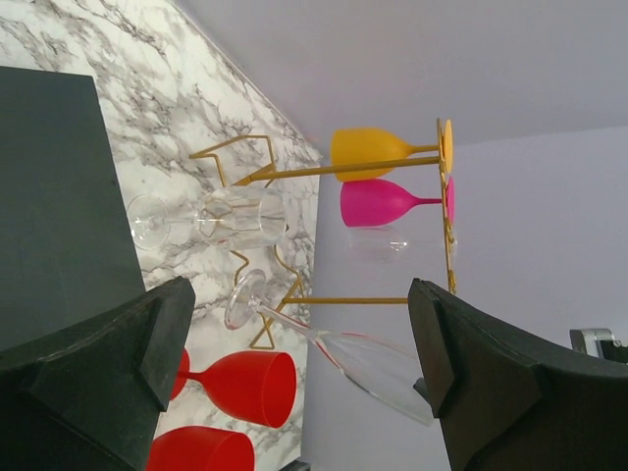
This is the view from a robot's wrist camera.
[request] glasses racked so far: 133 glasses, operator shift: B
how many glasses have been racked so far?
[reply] 133 glasses
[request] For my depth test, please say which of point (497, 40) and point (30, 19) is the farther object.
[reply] Point (497, 40).
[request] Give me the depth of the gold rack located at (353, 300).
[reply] 25.8 inches.
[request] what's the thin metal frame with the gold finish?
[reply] a wine glass rack
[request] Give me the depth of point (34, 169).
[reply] 12.3 inches.
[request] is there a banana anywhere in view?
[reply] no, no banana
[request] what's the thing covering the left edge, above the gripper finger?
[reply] It's a flat dark grey panel lying on the marble-patterned surface.
